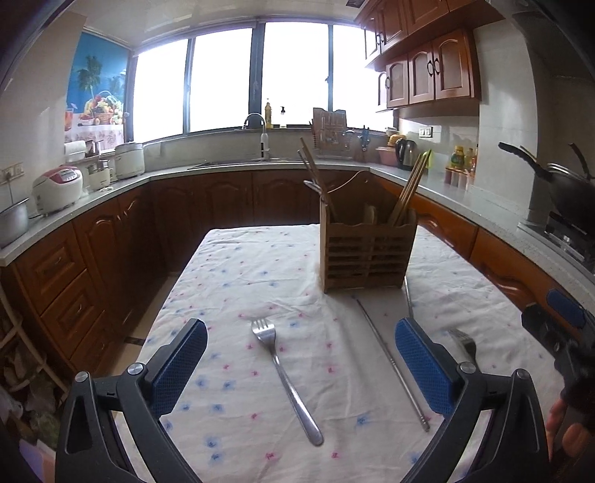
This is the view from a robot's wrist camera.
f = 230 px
depth from camera for the steel fork @ (x=285, y=375)
Use centimetres. -> 23.0 centimetres
please estimate depth for the white flowered cloth @ (x=242, y=279)
Use centimetres. -> 39.5 centimetres
Which is the far one, the spot at pixel (x=303, y=447) or the spot at pixel (x=265, y=319)? -> the spot at pixel (x=265, y=319)
Is the wooden utensil holder @ (x=366, y=255) farther from the camera than the metal chopstick @ (x=395, y=366), or is it the other way around? -> the wooden utensil holder
Find the depth of the spot at pixel (x=306, y=67). Use centimetres. -> 152.4 centimetres
what is distance of the spot at pixel (x=310, y=212) to the camera
Use centimetres. -> 141.4 centimetres
